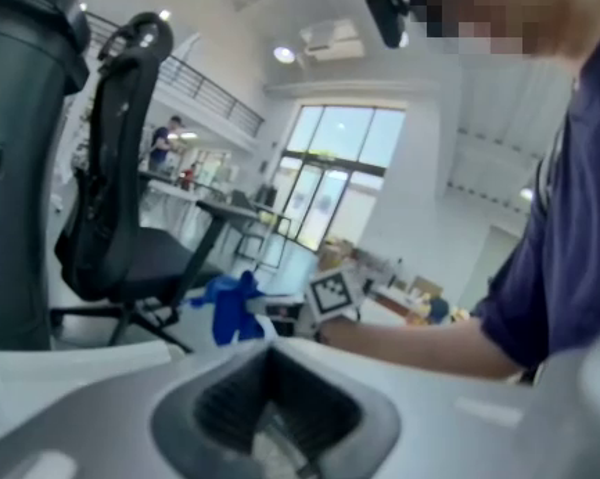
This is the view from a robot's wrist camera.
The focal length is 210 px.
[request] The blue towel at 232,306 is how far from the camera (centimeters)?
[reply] 32.6 cm
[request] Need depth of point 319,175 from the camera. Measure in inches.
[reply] 205.5 in
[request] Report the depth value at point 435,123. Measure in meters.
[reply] 3.789 m
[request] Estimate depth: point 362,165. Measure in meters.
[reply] 4.716 m
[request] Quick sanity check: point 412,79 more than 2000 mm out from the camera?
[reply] Yes
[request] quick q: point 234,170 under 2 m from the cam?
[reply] No
